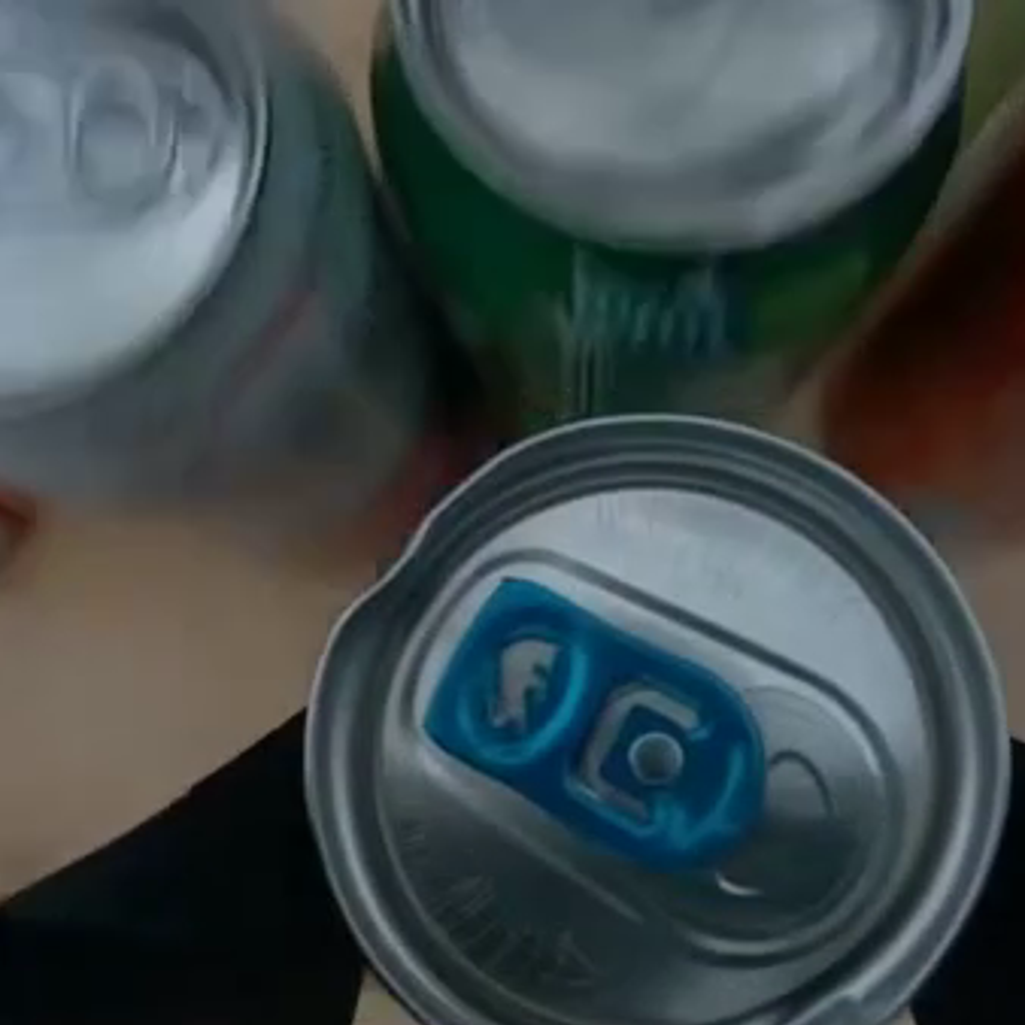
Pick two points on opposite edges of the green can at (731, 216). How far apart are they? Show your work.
Actual size ~ 5.5 cm
Edge pixels: (401, 216), (926, 216)
Size in the image = 926 - 401 = 525 px
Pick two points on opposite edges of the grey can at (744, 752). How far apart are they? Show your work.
Actual size ~ 5.4 cm
Edge pixels: (307, 752), (1005, 752)
Size in the image = 1005 - 307 = 698 px
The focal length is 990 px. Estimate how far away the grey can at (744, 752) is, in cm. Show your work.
Distance = focal length * actual size / size in the image = 990 * 5.4 / 698 = 7.7 cm
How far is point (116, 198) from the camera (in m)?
0.10
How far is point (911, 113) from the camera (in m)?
0.09
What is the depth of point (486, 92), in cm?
9.5
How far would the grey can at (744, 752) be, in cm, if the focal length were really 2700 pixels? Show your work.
Distance = focal length * actual size / size in the image = 2700 * 5.4 / 698 = 20.9 cm
